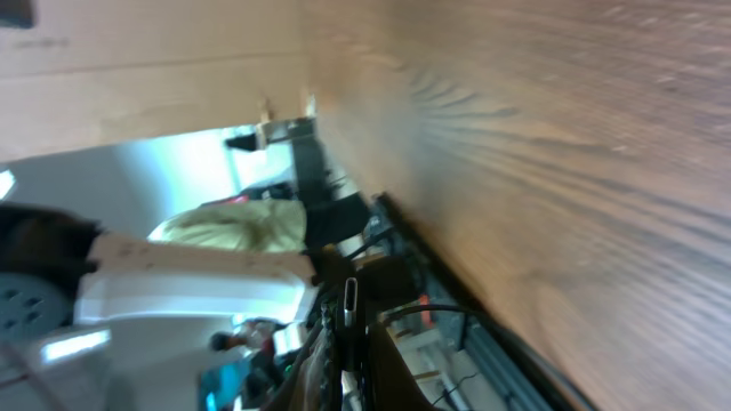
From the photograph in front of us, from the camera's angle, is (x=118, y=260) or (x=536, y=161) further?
(x=118, y=260)

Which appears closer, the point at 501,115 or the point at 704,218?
the point at 704,218

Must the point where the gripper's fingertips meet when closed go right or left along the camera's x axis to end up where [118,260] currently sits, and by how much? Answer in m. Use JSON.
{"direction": "left", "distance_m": 0.200}

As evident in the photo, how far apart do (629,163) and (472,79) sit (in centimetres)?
14.6

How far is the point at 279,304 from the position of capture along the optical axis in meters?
0.359

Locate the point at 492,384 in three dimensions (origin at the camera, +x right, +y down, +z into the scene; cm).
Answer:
(12.6, 17.4, 35.5)

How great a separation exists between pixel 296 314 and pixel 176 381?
3736 millimetres

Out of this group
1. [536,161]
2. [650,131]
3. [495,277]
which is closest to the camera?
[650,131]

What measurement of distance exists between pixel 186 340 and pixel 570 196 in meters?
3.706

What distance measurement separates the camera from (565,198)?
24.7cm

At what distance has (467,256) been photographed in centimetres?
37.7

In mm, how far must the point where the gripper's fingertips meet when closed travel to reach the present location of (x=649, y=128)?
189

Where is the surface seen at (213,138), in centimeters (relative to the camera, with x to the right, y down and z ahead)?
(-125.6, -54.7, 310.6)

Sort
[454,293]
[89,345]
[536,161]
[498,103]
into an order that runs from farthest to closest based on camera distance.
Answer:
[89,345], [454,293], [498,103], [536,161]

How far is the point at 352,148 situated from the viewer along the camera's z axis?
0.652 m

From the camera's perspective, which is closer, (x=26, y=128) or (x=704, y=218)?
(x=704, y=218)

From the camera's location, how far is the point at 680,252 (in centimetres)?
18.7

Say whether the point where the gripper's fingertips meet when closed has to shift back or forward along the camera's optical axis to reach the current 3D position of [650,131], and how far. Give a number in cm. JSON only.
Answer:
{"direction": "forward", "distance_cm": 9.3}

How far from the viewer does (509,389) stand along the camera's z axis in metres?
0.332

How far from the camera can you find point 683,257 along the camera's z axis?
186mm

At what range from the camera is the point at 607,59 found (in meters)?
0.200

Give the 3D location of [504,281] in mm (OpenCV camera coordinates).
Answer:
(126, 69, 329)

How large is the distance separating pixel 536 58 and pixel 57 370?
3581 mm

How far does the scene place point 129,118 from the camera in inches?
28.36

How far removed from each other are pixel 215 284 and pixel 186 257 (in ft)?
0.119

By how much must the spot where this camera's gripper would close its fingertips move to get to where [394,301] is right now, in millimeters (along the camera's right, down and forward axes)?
(36, 74, 314)

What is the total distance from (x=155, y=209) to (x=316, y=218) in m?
2.030
